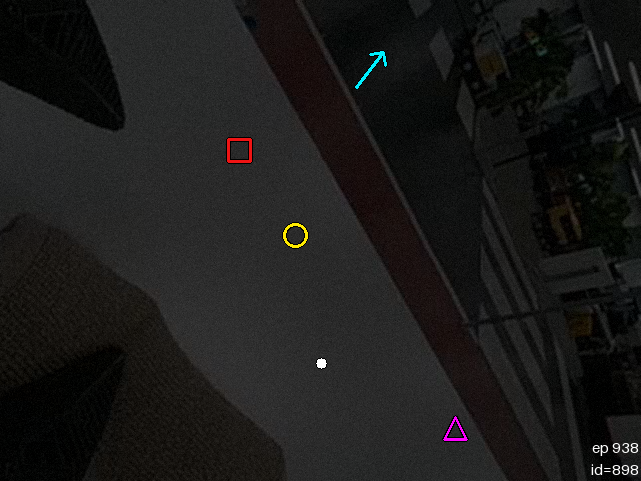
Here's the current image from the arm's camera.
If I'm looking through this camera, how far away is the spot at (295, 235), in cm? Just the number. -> 38.0
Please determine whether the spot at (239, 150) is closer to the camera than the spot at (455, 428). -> yep
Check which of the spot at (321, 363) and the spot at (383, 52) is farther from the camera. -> spot at (383, 52)
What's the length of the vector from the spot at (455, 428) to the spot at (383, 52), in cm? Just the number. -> 391.6
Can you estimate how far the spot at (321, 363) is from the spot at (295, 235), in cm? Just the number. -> 11.0
